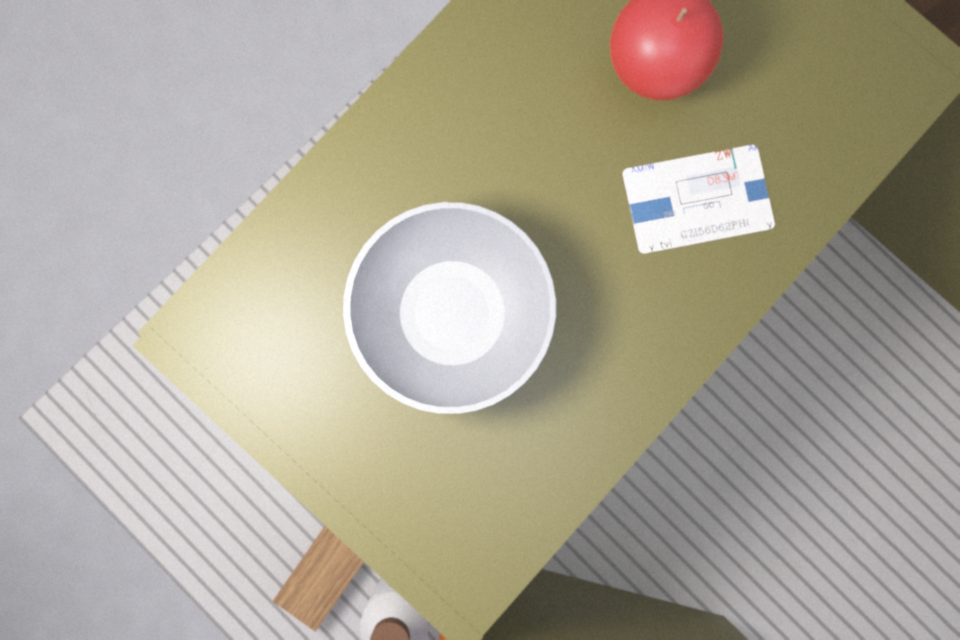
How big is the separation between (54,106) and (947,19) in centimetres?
158.5

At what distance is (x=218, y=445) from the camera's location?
2.292 feet

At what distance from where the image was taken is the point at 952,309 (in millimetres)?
712

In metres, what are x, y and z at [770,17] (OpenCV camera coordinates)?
(0.185, -0.193, 0.477)

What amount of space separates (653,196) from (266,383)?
10.45 inches

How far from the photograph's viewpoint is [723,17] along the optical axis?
47.7 centimetres

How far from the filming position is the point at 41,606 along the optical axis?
58.30 inches

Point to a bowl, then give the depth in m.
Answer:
(449, 307), 0.458 m

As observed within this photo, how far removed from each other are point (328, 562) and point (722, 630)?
1.123 ft

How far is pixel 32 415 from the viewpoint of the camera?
2.296 ft

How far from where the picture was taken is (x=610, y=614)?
1.948 ft

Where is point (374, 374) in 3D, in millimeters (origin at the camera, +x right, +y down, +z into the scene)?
(-58, 30, 413)

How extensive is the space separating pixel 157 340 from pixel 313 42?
126.8cm

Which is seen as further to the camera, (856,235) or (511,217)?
(856,235)

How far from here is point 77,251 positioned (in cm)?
153.4

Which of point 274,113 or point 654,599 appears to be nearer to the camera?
point 654,599

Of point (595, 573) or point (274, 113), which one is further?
point (274, 113)

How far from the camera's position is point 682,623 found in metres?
0.62
